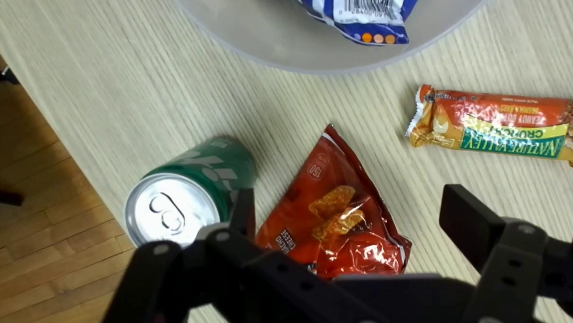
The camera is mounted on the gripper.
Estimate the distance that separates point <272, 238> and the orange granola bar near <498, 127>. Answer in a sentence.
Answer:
My estimate is 17 centimeters.
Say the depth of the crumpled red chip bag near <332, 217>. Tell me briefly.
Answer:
Looks like 22 centimeters.
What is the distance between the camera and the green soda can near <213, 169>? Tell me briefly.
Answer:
20 centimeters, roughly.
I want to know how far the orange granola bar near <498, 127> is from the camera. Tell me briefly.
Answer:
24 centimeters.
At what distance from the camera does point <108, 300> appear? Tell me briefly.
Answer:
Maybe 121 centimeters.
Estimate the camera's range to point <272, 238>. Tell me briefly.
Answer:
About 26 centimeters from the camera.
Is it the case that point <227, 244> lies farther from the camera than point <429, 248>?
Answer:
no
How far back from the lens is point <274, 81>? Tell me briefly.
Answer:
Looks like 27 centimeters.
